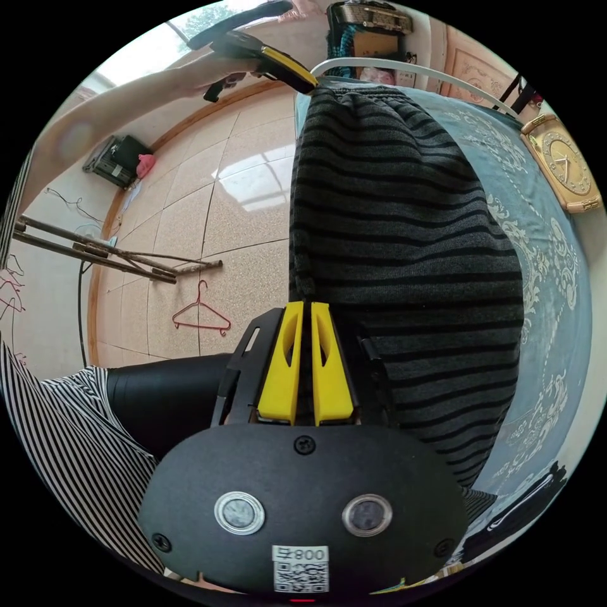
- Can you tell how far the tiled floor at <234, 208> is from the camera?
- about 1052 mm
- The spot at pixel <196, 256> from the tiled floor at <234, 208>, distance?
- about 422 mm
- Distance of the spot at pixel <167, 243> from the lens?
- about 1187 mm
